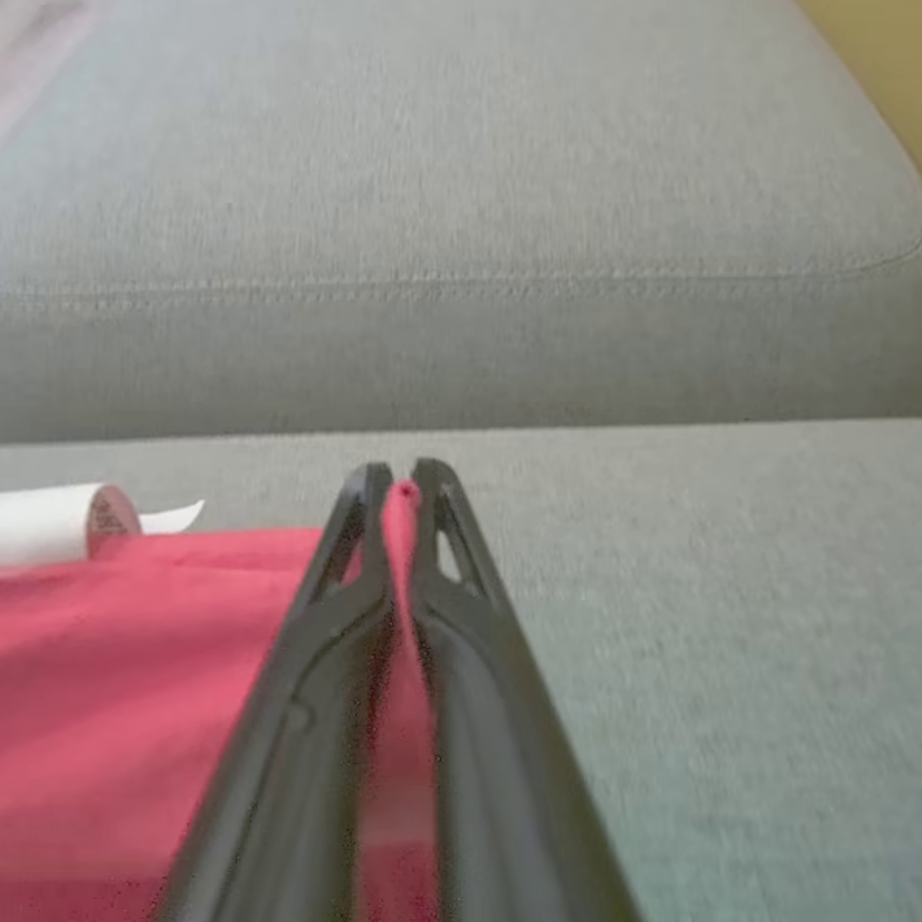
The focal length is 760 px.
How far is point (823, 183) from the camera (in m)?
0.368
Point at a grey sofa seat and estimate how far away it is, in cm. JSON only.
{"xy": [448, 168], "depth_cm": 38.1}
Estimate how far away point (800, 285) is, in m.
0.349
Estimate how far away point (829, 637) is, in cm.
18.7
